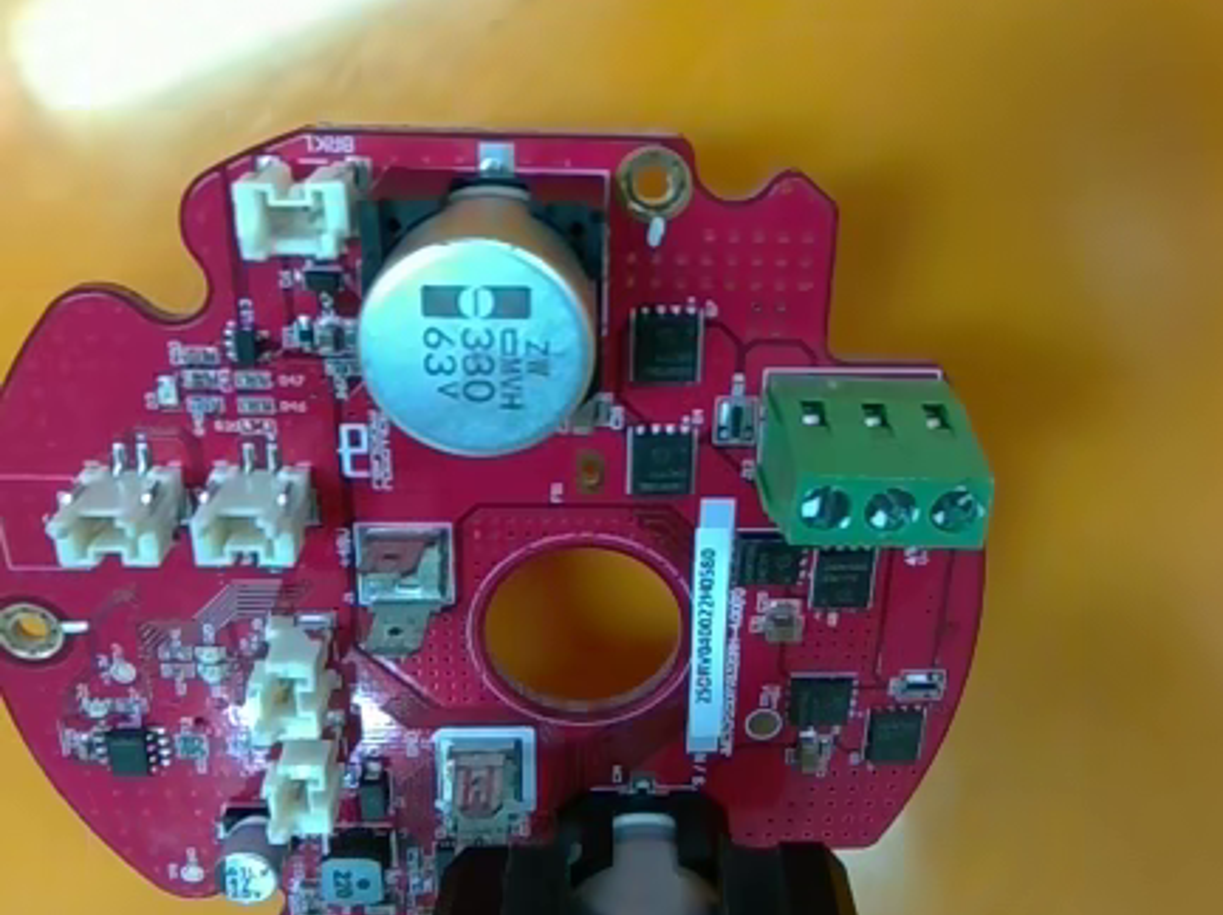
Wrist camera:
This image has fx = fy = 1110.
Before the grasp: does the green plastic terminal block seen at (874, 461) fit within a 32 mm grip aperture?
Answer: yes
